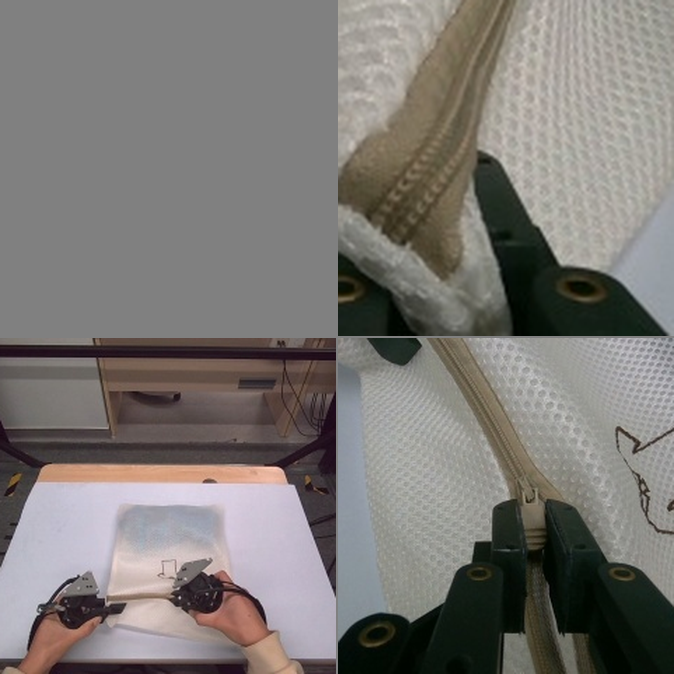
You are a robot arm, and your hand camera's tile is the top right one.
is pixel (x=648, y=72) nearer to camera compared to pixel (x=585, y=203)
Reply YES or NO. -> NO
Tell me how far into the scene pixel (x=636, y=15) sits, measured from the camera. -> ~18.9 cm
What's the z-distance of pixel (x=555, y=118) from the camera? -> ~15.8 cm
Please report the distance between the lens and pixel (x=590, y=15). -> ~18.3 cm
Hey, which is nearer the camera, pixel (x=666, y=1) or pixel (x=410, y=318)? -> pixel (x=410, y=318)
